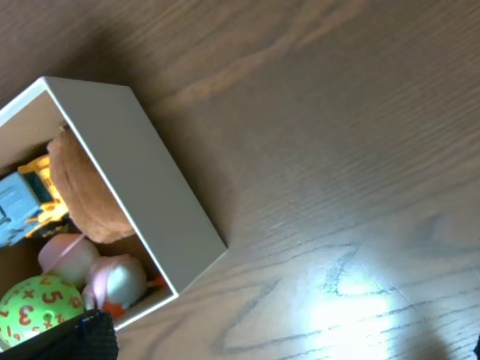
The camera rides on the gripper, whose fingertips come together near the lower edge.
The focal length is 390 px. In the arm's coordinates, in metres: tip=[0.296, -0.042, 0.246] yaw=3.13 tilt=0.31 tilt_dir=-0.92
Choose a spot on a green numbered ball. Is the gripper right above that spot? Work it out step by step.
Green numbered ball: pixel (41, 302)
Where the gripper would land: (350, 189)
Error right in the image ≈ -0.253 m
Error up in the image ≈ -0.093 m
Image right, in the arm's axes = (cos(yaw), sin(yaw)) = (cos(3.13), sin(3.13)) = (-1.000, 0.012)
Image up, in the arm's axes = (-sin(yaw), cos(yaw)) = (-0.012, -1.000)
Move = error right * image right + error up * image up = -0.253 * (-1.000, 0.012) + (-0.093) * (-0.012, -1.000) = (0.254, 0.090) m
New position = tip + move = (0.296, -0.042) + (0.254, 0.090) = (0.550, 0.048) m
Distance to move = sqrt(0.254^2 + 0.090^2) = 0.269 m
Lined up (within 0.02 m)? 0.269 >= 0.02, so no
